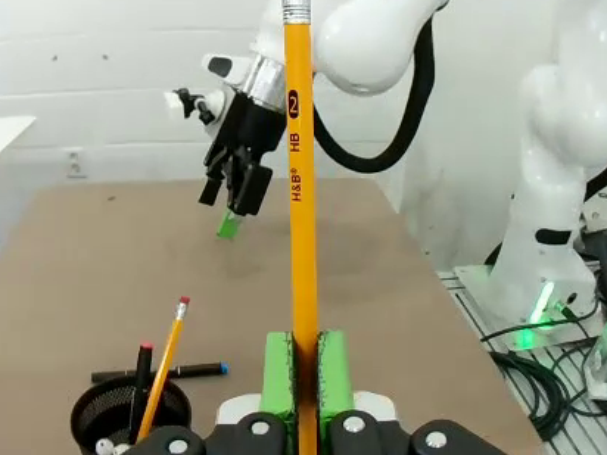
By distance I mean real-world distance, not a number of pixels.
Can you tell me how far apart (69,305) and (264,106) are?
1.040 ft

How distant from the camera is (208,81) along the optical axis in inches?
67.93

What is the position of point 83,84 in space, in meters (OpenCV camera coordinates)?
(-0.748, -0.485, 1.672)

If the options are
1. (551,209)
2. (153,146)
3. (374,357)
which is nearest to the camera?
(374,357)

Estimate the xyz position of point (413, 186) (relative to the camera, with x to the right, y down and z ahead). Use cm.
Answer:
(39.9, -14.9, 191.6)

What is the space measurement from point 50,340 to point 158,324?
0.12 metres

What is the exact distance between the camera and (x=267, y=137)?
597mm

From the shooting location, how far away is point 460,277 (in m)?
0.90

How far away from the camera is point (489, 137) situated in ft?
6.09

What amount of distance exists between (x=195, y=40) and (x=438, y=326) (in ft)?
4.57

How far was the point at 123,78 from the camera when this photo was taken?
1682mm

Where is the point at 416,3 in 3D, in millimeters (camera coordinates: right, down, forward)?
(107, -210, 468)

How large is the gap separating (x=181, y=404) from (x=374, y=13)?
0.37m

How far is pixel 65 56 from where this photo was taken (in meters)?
1.62

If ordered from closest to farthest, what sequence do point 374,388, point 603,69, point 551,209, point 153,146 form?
point 374,388
point 603,69
point 551,209
point 153,146

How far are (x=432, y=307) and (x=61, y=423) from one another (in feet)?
1.38

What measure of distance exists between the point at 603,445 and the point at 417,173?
55.09 inches

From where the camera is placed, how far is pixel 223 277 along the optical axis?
0.64 meters

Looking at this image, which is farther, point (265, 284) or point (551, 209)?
point (551, 209)

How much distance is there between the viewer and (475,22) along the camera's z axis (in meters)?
1.67

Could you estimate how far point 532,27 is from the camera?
5.549 ft

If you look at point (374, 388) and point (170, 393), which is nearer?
point (170, 393)

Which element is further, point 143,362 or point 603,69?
point 603,69
